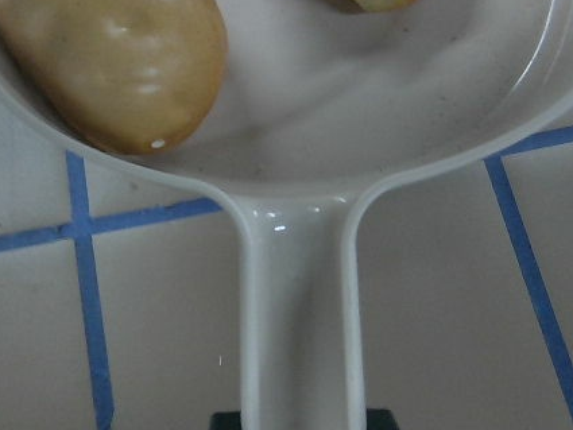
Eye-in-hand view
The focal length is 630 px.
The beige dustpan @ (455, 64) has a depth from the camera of 0.24 metres.
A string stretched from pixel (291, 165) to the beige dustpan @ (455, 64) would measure 0.08 metres.
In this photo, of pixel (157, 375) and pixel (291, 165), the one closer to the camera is pixel (291, 165).
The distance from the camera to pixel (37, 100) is 0.23 metres.
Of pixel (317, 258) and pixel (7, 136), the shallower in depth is pixel (317, 258).
